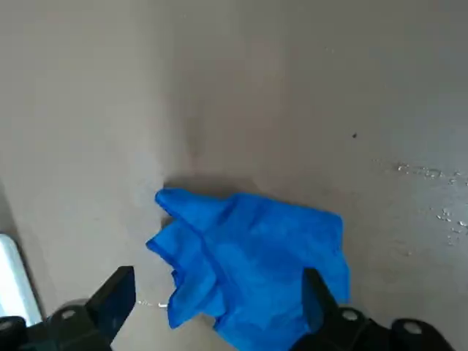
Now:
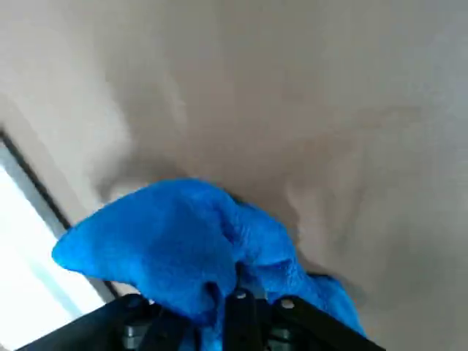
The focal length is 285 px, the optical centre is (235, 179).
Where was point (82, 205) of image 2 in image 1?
[53, 295]
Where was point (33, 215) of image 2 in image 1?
[16, 299]
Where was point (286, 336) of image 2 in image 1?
on the gripper
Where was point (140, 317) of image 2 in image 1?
on the gripper
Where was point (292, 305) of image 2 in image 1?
on the gripper
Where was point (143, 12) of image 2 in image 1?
[115, 194]
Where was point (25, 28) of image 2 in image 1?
[49, 193]
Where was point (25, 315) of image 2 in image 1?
out of view
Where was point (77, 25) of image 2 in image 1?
[78, 195]
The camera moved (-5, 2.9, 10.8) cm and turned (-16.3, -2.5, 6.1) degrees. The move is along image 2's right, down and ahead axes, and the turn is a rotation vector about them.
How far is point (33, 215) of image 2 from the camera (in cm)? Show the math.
In image 1: (16, 299)
Lens distortion: small
Corrected for the turn = (16, 299) rotated by (16.3, 2.5, -6.1) degrees = (60, 229)
Disparity in x = 60 - 33 = 27 px
Pixels from centre = 60 - 235 = -175 px
Depth = (focal length * move right - pixels from centre * move ahead) / disparity = (285 * (-5) - (-175) * 10.8) / 27 = (-1425 - (-1890)) / 27 = 465 / 27 = 17.2 cm
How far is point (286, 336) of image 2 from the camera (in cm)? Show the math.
In image 1: it moves with the camera, so can't triangulate
Depth by eye ≈ 9.9 cm
